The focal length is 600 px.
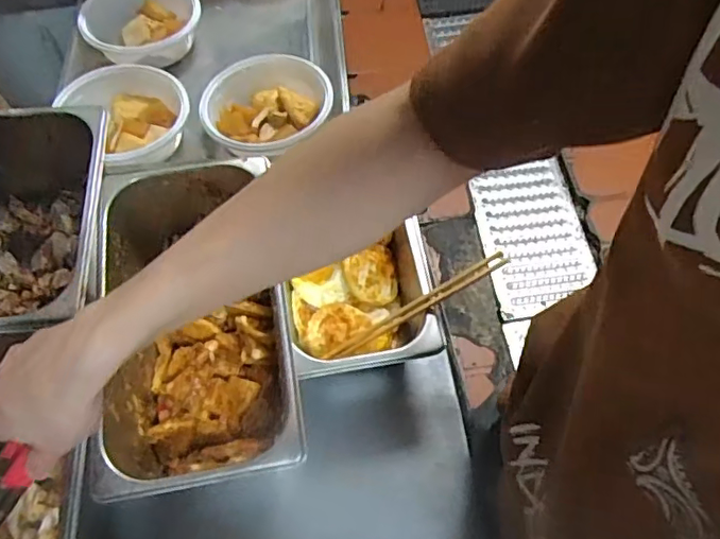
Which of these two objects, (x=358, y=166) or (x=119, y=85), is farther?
(x=119, y=85)

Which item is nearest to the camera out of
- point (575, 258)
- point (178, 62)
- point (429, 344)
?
point (429, 344)

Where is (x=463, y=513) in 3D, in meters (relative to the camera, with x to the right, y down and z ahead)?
(0.099, 0.233, 0.574)

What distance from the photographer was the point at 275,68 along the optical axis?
0.810 m

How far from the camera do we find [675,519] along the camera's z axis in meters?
0.256

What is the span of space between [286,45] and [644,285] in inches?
33.77

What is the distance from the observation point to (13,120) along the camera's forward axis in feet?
2.191

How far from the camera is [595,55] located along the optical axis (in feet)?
0.902

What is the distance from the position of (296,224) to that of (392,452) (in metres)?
0.336

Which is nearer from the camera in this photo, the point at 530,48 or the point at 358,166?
the point at 530,48

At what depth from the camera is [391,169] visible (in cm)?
35.6

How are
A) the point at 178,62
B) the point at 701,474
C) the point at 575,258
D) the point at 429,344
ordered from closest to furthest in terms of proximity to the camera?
1. the point at 701,474
2. the point at 429,344
3. the point at 178,62
4. the point at 575,258

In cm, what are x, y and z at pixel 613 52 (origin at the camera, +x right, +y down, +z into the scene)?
(11.5, -9.8, 27.1)

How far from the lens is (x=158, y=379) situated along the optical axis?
607 mm

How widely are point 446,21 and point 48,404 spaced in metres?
2.000

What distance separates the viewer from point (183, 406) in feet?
1.905

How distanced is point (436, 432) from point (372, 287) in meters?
0.169

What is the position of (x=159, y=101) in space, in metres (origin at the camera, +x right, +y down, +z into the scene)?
(-0.281, -0.236, 0.840)

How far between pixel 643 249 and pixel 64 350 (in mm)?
332

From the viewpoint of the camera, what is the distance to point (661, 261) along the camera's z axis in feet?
0.826

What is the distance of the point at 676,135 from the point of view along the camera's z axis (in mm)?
228

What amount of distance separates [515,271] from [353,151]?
1382mm

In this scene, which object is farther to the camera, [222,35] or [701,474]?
[222,35]
